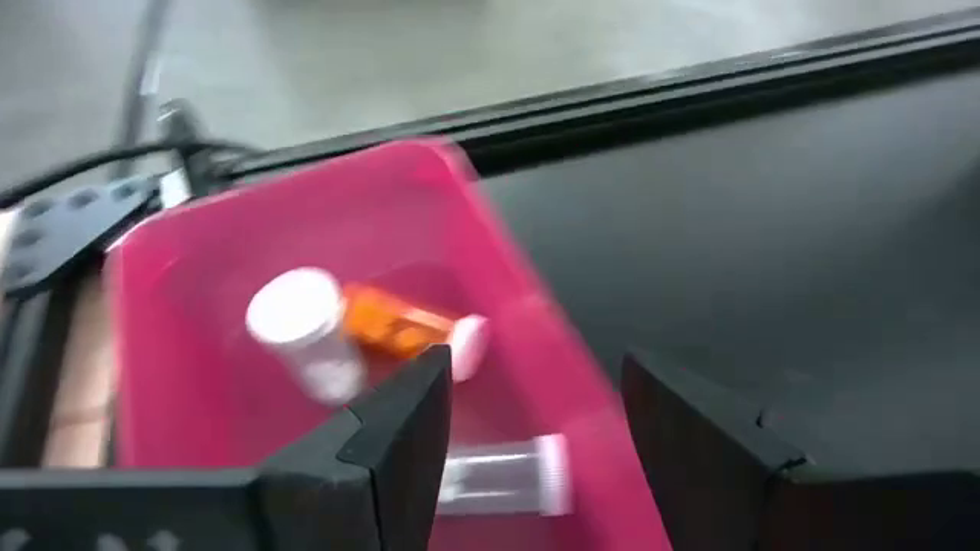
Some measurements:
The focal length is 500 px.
The orange bottle seen at (x=389, y=320) vs. the white-capped bottle seen at (x=307, y=331) — which is nearer the gripper?
=> the white-capped bottle
Where along the depth axis is the pink bin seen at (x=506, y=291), counting from the camera?
=> ~18.3 centimetres
